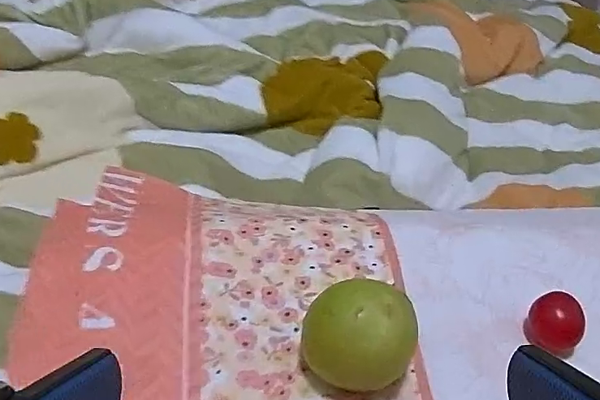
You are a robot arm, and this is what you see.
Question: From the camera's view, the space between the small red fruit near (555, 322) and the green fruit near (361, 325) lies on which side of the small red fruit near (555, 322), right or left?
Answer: left

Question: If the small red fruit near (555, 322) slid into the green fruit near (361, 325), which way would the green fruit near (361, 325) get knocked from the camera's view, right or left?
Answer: left

